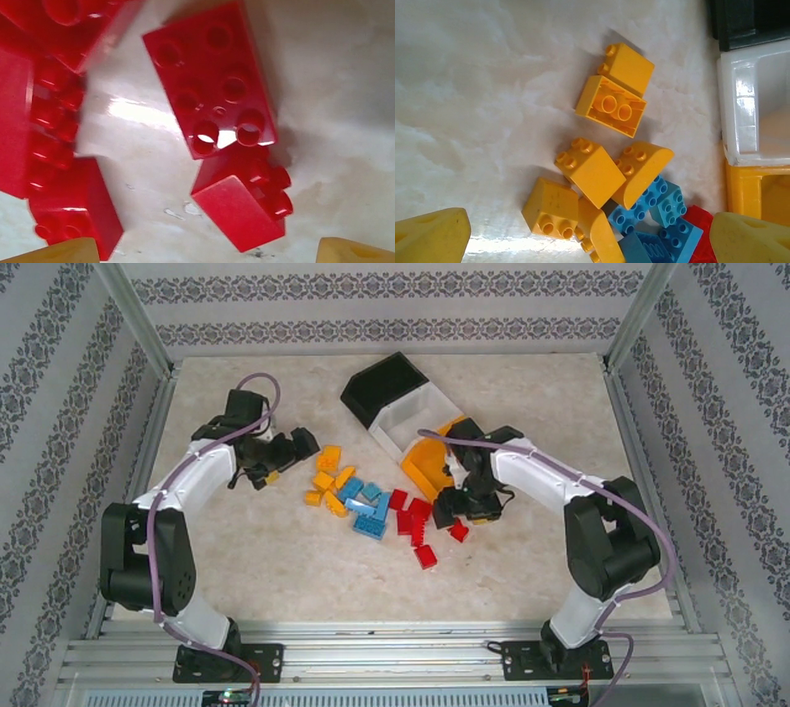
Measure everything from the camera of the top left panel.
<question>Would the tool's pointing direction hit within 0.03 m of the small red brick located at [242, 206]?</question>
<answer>yes</answer>
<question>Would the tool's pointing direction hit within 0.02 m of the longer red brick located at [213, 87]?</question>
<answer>no</answer>
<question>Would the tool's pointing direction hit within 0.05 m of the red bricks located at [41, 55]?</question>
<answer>no</answer>
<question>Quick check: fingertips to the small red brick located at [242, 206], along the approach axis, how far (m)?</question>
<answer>0.018 m</answer>
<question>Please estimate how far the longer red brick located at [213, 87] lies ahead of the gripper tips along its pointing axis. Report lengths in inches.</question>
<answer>1.2 in</answer>
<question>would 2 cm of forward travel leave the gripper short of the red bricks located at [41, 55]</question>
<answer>yes</answer>
